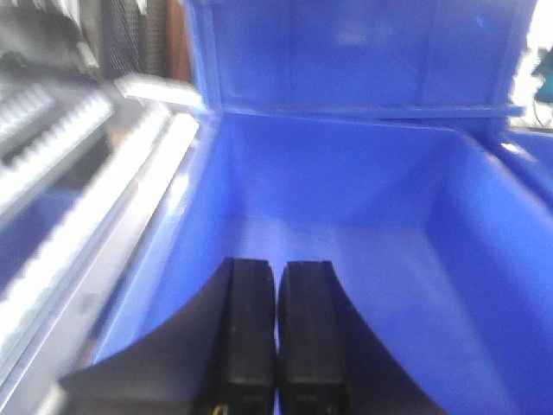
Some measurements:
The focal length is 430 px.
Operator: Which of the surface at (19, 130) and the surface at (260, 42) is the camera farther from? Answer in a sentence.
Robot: I'd go with the surface at (19, 130).
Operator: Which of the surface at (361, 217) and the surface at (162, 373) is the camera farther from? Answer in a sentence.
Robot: I'd go with the surface at (361, 217).
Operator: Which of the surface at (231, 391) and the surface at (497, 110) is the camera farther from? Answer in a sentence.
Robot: I'd go with the surface at (497, 110).
